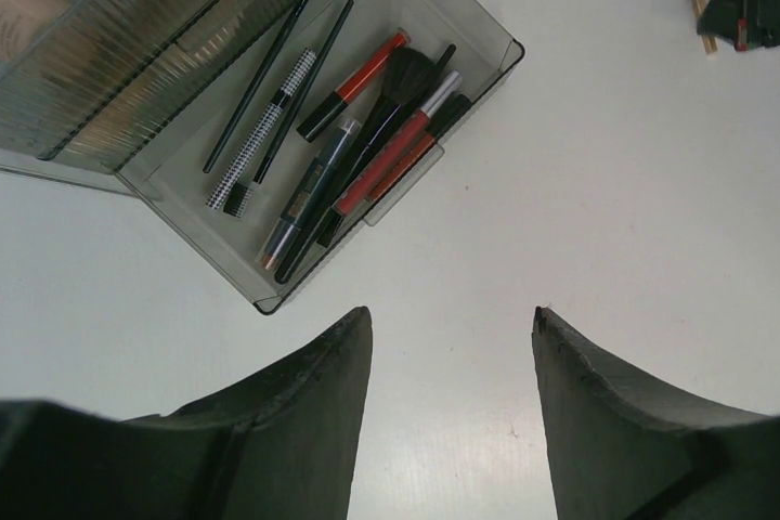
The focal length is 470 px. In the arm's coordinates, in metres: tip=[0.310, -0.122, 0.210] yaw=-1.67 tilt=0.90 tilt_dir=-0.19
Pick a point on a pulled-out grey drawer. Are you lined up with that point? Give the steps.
Pulled-out grey drawer: at (512, 49)
Where the gripper would land, going straight down: (423, 289)
Offset right in the picture ≈ 0.067 m
Offset up in the picture ≈ 0.182 m
Picture right, in the arm's axes = (cos(yaw), sin(yaw)) = (cos(-1.67), sin(-1.67)) = (-0.099, -0.995)
Picture up, in the arm's axes = (-sin(yaw), cos(yaw)) = (0.995, -0.099)
Move = offset right × picture right + offset up × picture up = 0.067 × (-0.099, -0.995) + 0.182 × (0.995, -0.099) = (0.174, -0.085) m
Goal = tip + move = (0.310, -0.122) + (0.174, -0.085) = (0.484, -0.207) m
Length of the move = √(0.174² + (-0.085)²) = 0.194 m
Lined up (within 0.02 m)? 0.194 ≥ 0.02, so no
